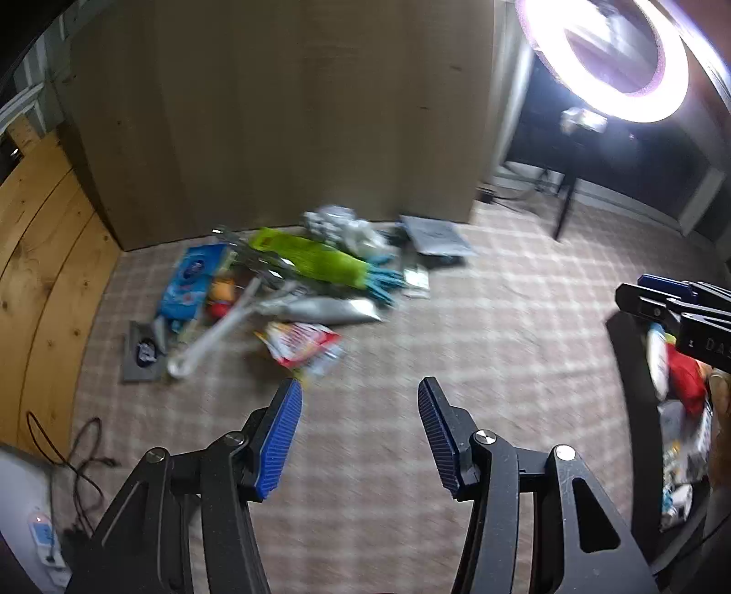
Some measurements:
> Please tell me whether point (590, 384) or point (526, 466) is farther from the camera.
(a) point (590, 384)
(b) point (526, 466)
(a) point (590, 384)
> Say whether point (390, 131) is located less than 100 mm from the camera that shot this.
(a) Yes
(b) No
(b) No
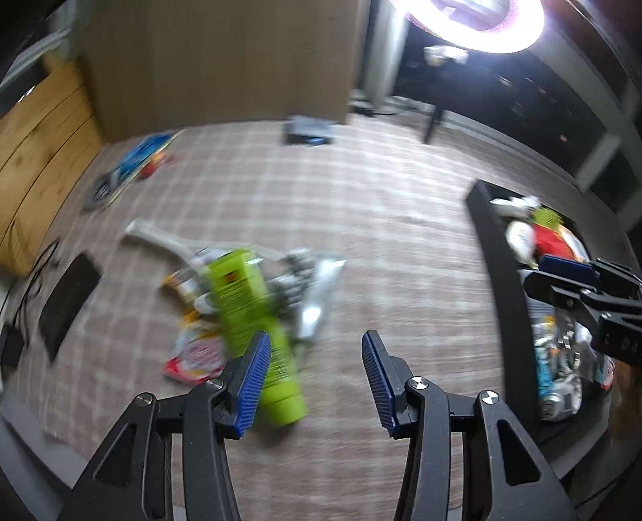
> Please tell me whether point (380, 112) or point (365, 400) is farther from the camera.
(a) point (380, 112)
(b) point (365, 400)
(a) point (380, 112)
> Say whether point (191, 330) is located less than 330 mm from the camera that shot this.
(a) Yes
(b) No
(a) Yes
